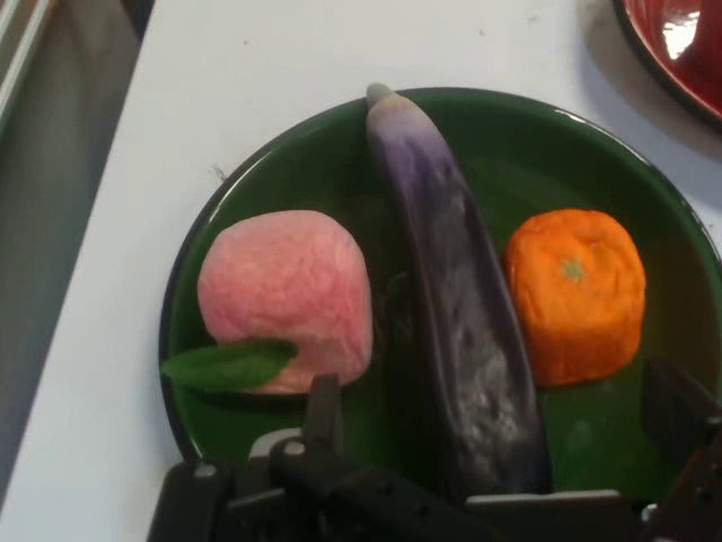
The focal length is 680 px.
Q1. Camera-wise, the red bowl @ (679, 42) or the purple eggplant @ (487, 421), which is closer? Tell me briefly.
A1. Closer: the purple eggplant

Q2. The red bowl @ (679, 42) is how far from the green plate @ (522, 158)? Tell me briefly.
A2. Around 115mm.

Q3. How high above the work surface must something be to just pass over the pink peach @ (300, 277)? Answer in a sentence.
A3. It reaches 68mm.

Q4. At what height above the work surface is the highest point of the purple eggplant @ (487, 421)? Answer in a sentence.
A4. It reaches 51mm.

